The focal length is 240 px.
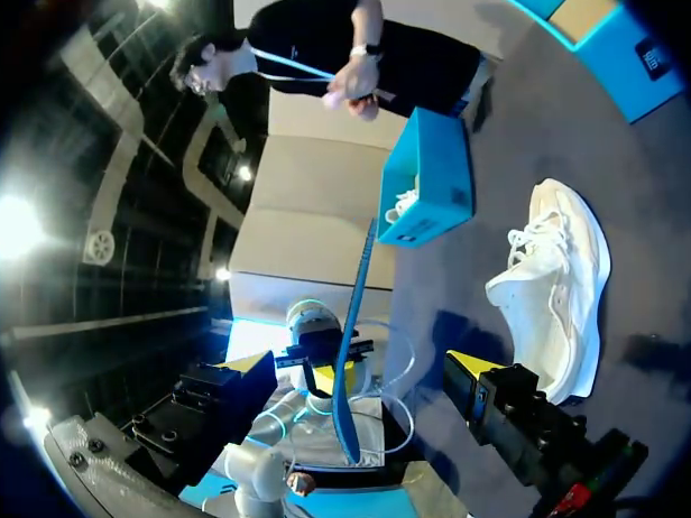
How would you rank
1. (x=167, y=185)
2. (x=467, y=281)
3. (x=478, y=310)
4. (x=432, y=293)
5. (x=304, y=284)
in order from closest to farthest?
1. (x=478, y=310)
2. (x=467, y=281)
3. (x=432, y=293)
4. (x=304, y=284)
5. (x=167, y=185)

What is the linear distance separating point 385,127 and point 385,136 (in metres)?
0.116

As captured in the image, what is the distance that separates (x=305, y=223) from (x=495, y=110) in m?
1.879

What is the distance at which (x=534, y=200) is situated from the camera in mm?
229

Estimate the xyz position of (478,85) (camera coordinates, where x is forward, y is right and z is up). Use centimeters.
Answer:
(42.6, 34.1, 47.0)

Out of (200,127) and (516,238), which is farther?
(200,127)

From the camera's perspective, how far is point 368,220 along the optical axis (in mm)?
2167

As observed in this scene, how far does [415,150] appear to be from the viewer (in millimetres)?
699

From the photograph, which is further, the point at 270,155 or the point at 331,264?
the point at 270,155

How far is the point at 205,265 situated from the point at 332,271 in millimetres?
4539

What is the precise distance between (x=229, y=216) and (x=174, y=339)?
3224 millimetres

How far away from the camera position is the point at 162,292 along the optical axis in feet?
12.334

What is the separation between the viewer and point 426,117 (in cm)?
50.9

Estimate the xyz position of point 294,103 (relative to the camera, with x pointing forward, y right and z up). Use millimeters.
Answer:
(1895, -515, 1506)

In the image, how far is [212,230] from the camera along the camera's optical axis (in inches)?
199.25

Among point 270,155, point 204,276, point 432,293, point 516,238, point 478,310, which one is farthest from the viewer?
point 204,276

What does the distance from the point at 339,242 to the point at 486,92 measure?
5.714ft

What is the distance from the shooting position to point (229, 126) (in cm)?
446.9

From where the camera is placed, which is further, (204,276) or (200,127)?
(204,276)

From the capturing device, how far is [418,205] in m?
0.478

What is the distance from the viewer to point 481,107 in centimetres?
42.6

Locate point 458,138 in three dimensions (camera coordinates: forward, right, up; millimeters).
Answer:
(508, 288, 320)

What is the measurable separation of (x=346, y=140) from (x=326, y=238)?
1.106 metres
